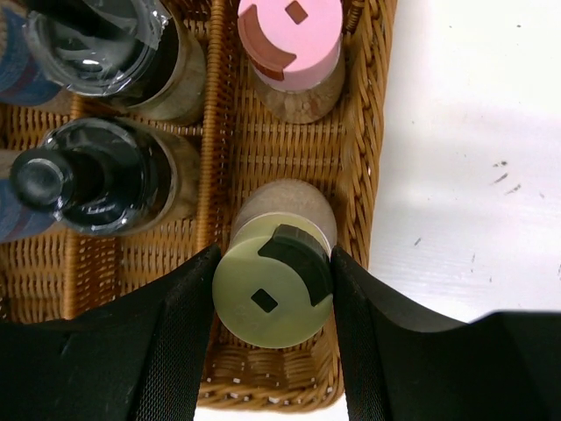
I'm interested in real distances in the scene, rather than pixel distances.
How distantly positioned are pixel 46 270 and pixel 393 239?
28.3 cm

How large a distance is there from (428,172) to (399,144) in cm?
3.2

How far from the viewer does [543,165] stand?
265mm

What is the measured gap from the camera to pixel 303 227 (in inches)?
5.64

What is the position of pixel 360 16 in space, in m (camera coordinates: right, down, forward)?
(0.047, -0.124, 0.221)

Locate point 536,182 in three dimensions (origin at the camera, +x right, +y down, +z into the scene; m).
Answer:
(0.195, -0.020, 0.267)

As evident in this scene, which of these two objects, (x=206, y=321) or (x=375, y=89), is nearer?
(x=206, y=321)

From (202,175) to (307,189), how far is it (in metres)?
0.07

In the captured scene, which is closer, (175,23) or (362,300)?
(362,300)

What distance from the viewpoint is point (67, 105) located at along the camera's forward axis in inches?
9.51

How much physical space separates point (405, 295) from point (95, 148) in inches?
9.52

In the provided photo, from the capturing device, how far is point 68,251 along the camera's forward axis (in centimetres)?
22.0

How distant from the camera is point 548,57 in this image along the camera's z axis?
10.12 inches

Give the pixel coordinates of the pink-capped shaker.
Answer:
[296,39]

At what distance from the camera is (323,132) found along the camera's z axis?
0.26m

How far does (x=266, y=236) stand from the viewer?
0.13 metres

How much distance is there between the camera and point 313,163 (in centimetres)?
26.1

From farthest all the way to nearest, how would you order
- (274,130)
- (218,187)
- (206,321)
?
(274,130) > (218,187) > (206,321)
